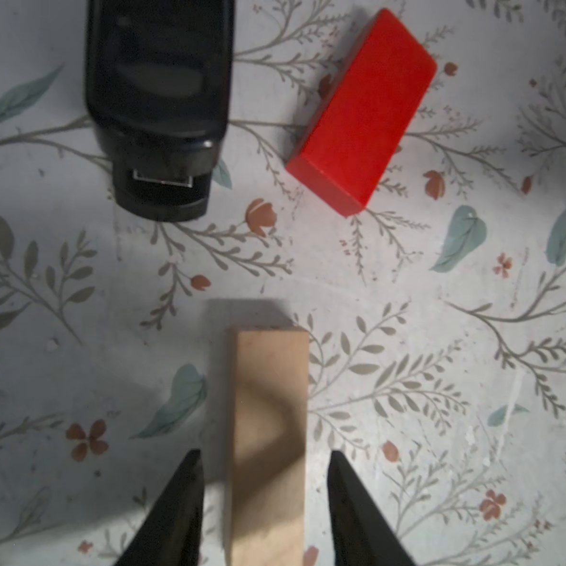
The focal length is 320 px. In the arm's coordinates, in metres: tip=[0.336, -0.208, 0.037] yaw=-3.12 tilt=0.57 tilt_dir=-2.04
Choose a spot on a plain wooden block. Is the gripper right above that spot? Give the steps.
Plain wooden block: at (267, 436)
Going straight down, the gripper lands at: (259, 459)
Gap right in the image ≈ 0.003 m
Gap up in the image ≈ 0.006 m
Image right, in the arm's axes = (cos(yaw), sin(yaw)) = (cos(-3.12), sin(-3.12)) = (-1.000, -0.022)
Image up, in the arm's axes = (-sin(yaw), cos(yaw)) = (0.022, -1.000)
Move = gap right × image right + gap up × image up = 0.003 × (-1.000, -0.022) + 0.006 × (0.022, -1.000) = (-0.003, -0.006) m
New position = tip + move = (0.336, -0.208) + (-0.003, -0.006) = (0.333, -0.214) m
Length of the move = √((-0.003)² + (-0.006)²) = 0.007 m
Lined up (within 0.02 m)? 0.007 < 0.02, so yes
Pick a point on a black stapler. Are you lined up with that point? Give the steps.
Black stapler: at (159, 99)
Going straight down, the gripper lands at: (259, 459)
Gap right in the image ≈ -0.029 m
Gap up in the image ≈ 0.083 m
Image right, in the arm's axes = (cos(yaw), sin(yaw)) = (cos(-3.12), sin(-3.12)) = (-1.000, -0.022)
Image up, in the arm's axes = (-sin(yaw), cos(yaw)) = (0.022, -1.000)
Move = gap right × image right + gap up × image up = -0.029 × (-1.000, -0.022) + 0.083 × (0.022, -1.000) = (0.031, -0.082) m
New position = tip + move = (0.336, -0.208) + (0.031, -0.082) = (0.367, -0.290) m
Length of the move = √(0.031² + (-0.082)²) = 0.088 m
Lined up (within 0.02 m)? 0.088 ≥ 0.02, so no
